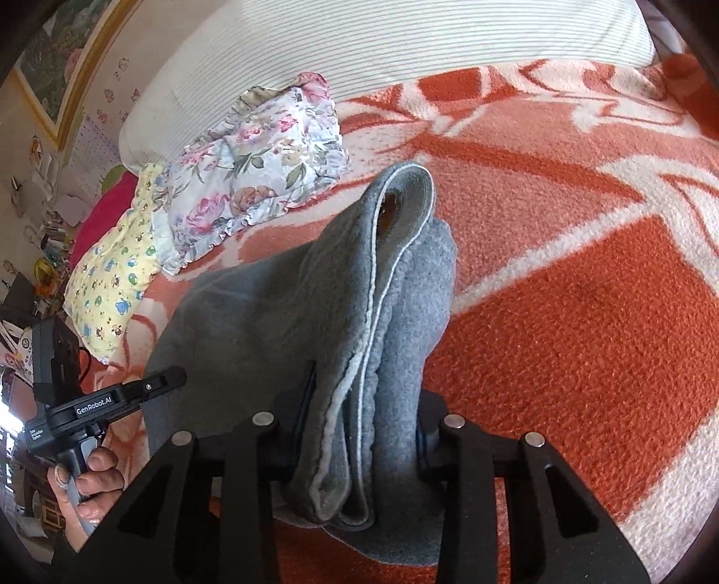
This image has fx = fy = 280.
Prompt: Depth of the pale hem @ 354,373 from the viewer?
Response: I'd estimate 8.5 centimetres.

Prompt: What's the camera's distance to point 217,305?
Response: The camera is 21.7 centimetres from point 217,305.

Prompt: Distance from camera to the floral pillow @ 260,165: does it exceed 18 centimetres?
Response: yes

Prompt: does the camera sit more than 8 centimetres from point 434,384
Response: yes

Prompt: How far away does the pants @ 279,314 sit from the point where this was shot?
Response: Roughly 17.2 centimetres.

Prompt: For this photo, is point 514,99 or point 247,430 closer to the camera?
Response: Point 247,430, by the look of it.

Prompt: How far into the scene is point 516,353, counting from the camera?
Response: Point 516,353 sits about 14.2 centimetres away.

